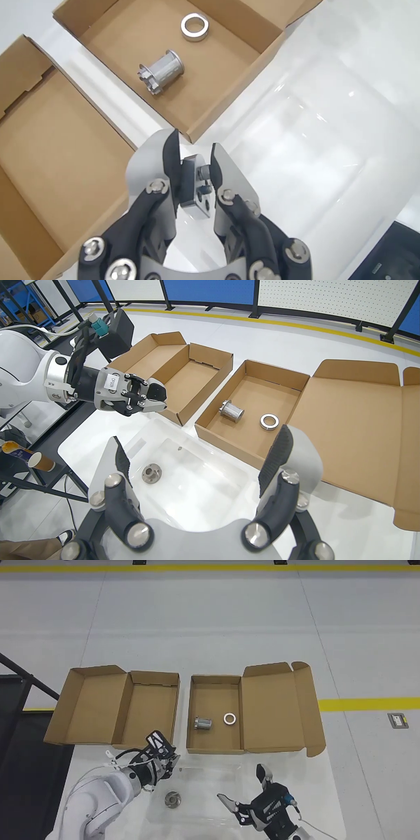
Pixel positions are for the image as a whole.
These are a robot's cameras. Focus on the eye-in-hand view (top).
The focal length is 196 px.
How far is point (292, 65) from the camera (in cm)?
32.8
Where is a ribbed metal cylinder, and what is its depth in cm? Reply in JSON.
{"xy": [162, 71], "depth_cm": 28.8}
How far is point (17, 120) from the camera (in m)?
0.341
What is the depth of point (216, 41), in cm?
33.0
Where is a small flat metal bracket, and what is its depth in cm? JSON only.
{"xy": [194, 192], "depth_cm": 11.9}
